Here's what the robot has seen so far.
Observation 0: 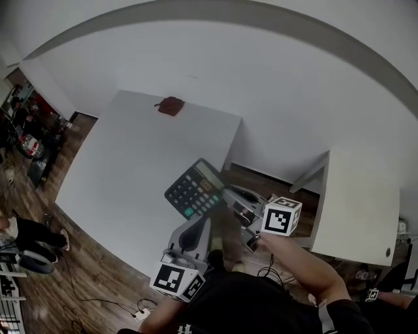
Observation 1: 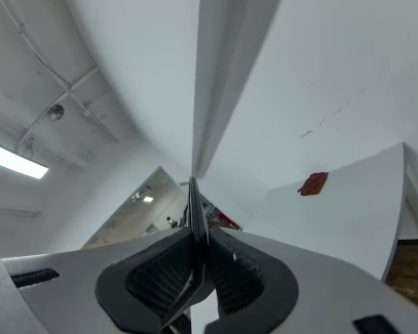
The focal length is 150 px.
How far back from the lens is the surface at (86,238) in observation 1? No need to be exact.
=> 198 cm
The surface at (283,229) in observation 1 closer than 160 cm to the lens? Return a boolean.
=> true
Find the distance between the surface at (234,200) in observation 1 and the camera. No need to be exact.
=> 217 cm
